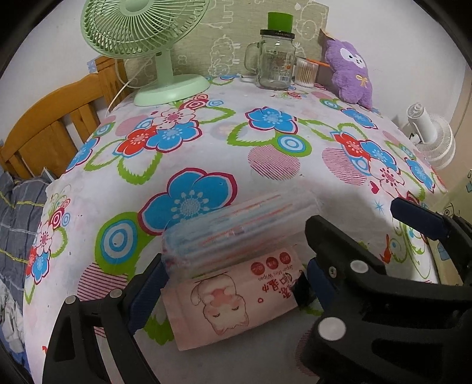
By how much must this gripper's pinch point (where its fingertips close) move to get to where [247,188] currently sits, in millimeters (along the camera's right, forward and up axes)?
(8, 24, 50)

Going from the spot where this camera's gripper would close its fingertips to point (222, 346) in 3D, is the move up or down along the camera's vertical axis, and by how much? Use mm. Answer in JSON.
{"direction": "down", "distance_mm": 47}

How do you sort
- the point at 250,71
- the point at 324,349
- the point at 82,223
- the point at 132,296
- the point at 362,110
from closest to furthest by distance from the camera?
the point at 324,349 → the point at 132,296 → the point at 82,223 → the point at 362,110 → the point at 250,71

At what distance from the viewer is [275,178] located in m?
0.163

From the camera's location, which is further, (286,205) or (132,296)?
(286,205)

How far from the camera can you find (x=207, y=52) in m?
0.339

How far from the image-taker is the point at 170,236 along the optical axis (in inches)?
4.28

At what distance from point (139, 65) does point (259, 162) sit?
0.466 metres

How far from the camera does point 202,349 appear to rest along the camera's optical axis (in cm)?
8.2

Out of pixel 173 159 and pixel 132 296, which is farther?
pixel 173 159

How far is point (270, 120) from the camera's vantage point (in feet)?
0.766

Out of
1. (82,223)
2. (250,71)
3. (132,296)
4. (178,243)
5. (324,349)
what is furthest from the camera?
(250,71)

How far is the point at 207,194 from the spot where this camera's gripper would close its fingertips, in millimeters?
56

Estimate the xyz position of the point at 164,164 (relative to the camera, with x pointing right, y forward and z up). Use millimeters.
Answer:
(-77, 174, 44)

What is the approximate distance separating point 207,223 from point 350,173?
16.5 centimetres

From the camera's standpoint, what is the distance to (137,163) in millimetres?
176

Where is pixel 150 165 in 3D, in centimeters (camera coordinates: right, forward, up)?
(-9.2, 17.3, 4.3)

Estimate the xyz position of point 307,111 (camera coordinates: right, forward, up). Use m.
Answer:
(0.117, 0.262, 0.159)

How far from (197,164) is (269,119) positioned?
0.132 m

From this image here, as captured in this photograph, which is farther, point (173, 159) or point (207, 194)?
point (173, 159)

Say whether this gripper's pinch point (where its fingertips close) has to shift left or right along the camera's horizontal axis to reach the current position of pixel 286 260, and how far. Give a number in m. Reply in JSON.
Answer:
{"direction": "right", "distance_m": 0.031}

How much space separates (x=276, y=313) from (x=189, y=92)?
367 mm

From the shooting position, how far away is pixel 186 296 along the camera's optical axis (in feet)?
0.303

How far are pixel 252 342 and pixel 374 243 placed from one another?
12.7 centimetres

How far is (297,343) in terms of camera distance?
84 millimetres

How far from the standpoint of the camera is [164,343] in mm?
82

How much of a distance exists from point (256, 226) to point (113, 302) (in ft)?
0.300
